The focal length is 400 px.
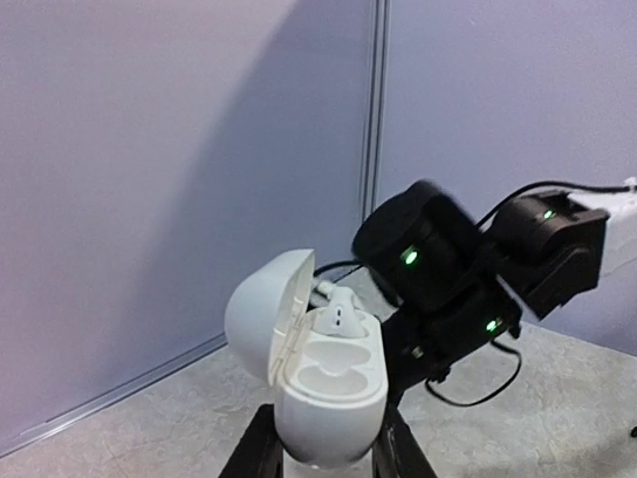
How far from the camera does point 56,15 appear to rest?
328 millimetres

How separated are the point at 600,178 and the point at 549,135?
130 mm

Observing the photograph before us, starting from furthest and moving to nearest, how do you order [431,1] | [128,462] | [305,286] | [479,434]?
[431,1]
[479,434]
[128,462]
[305,286]

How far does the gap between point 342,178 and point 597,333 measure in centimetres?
65.7

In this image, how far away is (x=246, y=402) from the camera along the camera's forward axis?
52.2 centimetres

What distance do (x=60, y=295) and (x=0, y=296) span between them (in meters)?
0.081

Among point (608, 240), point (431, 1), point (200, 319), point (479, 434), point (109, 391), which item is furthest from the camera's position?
point (431, 1)

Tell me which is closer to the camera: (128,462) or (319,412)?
(319,412)

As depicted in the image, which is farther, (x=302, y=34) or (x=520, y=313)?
(x=302, y=34)

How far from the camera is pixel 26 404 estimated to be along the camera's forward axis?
40.8 centimetres

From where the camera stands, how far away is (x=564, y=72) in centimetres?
60.0

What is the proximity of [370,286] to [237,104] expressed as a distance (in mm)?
475

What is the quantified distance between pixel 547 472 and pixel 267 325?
516 mm

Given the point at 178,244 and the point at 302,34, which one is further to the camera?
the point at 302,34

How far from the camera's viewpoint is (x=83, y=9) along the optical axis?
0.351m

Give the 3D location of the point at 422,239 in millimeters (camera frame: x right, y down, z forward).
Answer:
(59, 1, 221)

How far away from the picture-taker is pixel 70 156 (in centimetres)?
40.0

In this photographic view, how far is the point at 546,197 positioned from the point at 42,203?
50.3 cm

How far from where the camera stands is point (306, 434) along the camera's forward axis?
71 mm

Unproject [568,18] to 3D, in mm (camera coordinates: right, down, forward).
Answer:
(467, -406, 560)

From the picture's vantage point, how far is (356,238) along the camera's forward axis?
0.850 ft

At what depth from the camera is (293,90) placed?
2.192 ft

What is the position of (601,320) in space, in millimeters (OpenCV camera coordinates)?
(585, 178, 674)
